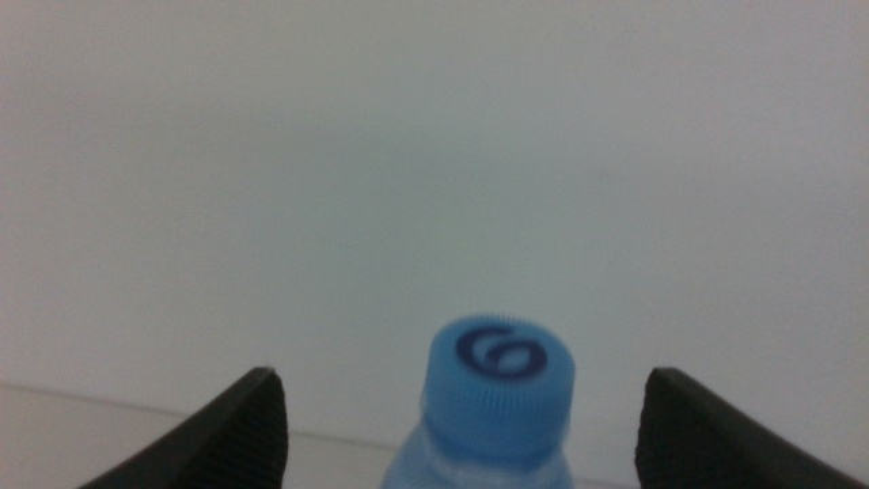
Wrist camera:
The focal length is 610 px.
Operator: Q: in the gripper frame, how should the end effector translate to align with the bottle? A rough figure will do.
Robot: About 0.00 m to the right and 0.01 m down.
